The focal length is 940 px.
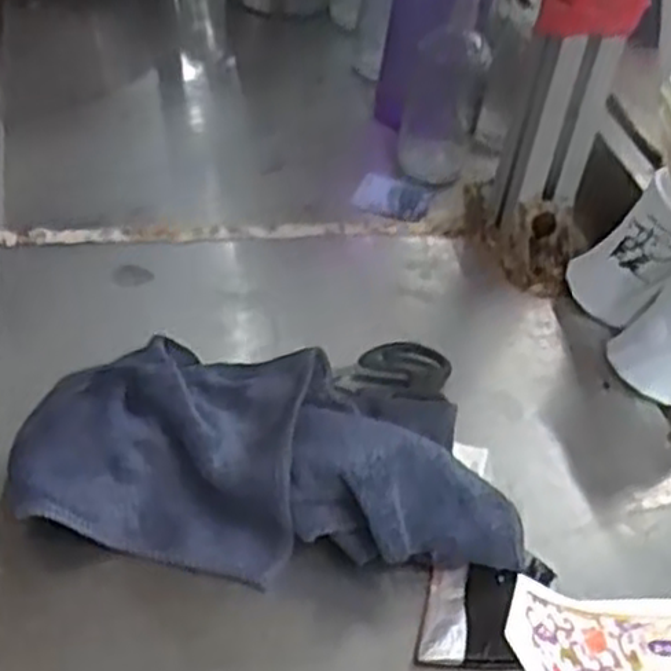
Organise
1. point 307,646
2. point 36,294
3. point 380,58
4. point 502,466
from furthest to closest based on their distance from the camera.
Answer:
point 380,58 → point 36,294 → point 502,466 → point 307,646

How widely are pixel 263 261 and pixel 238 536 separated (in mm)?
239

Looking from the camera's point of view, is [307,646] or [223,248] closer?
[307,646]

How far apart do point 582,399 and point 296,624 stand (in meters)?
0.244

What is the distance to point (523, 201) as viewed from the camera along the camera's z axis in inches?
25.46

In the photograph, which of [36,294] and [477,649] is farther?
[36,294]

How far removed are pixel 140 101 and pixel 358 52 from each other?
0.196 m

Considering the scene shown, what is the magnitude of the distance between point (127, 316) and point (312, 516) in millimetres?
222

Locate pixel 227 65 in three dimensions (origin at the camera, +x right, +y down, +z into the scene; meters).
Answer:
(-0.110, -0.263, 0.980)

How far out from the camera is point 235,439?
0.455m

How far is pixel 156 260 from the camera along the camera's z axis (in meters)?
0.621

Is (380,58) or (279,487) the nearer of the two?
(279,487)

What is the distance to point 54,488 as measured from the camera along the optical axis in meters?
0.425

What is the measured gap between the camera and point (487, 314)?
0.631m

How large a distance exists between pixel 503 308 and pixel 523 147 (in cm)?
10.1

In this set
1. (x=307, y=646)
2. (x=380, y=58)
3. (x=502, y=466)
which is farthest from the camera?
(x=380, y=58)

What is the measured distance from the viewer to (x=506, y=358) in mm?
596

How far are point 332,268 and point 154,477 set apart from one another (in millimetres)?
233

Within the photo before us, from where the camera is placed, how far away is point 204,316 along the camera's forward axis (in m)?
0.594

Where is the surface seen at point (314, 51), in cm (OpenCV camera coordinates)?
(-2.2, -24.8, 89.0)

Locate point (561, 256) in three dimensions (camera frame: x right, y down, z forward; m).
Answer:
(0.150, -0.050, 0.660)

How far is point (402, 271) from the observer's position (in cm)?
64.4

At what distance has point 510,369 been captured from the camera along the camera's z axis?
58.8 cm
